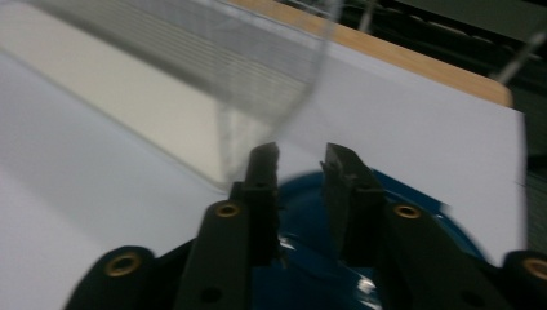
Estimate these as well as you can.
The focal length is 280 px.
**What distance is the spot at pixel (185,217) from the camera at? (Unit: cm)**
About 22.2 cm.

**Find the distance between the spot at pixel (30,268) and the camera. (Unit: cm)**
About 19.2 cm.

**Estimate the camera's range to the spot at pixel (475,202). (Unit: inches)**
About 10.0 in.

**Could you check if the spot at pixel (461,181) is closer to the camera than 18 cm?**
No.

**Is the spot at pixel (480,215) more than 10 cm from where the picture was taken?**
Yes.

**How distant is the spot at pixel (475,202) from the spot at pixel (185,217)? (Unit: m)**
About 0.257 m.

